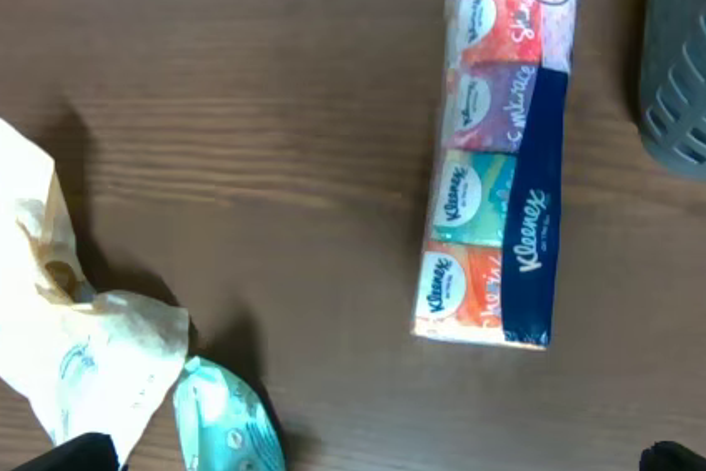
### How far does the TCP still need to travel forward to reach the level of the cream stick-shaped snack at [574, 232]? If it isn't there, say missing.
missing

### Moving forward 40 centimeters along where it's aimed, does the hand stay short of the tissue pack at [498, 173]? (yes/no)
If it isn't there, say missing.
No.

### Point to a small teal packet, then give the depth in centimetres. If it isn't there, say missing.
[228, 450], 31.2 centimeters

